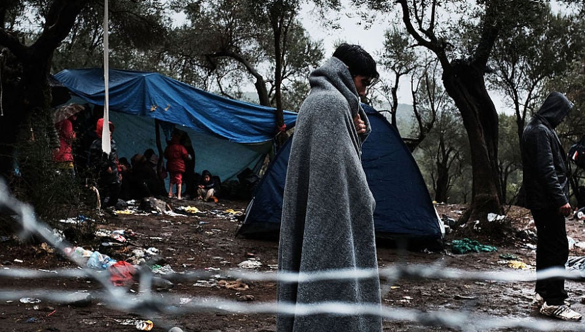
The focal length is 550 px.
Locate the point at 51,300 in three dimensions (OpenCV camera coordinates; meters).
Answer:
(-1.87, 1.04, 4.33)

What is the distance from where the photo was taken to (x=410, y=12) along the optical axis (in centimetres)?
1173

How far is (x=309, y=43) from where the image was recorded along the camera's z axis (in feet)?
73.5

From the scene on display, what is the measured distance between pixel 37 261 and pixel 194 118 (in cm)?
666

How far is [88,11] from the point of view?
551 inches

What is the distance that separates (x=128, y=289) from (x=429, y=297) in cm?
284

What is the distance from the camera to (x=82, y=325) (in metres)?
3.82

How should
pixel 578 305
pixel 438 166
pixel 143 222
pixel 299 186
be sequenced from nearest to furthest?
pixel 299 186, pixel 578 305, pixel 143 222, pixel 438 166

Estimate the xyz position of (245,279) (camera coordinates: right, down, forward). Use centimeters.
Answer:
(-48, 116, 571)

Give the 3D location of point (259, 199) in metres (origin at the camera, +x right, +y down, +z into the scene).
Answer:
(-0.46, 0.47, 7.89)

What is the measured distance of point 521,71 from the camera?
2014 cm

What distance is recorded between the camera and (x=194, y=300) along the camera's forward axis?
473 centimetres

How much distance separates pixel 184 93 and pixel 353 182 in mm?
10072

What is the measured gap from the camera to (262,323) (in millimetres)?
4241

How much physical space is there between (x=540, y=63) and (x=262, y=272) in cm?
1641

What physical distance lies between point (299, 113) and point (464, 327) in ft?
9.19

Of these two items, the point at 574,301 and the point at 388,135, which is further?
the point at 388,135

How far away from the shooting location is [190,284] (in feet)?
17.4

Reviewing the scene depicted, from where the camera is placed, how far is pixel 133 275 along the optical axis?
5316mm

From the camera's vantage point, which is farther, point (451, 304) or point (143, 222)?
point (143, 222)

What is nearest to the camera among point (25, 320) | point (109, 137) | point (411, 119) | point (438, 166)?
point (25, 320)

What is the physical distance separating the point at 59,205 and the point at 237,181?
831 cm

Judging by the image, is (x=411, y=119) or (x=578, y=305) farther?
(x=411, y=119)
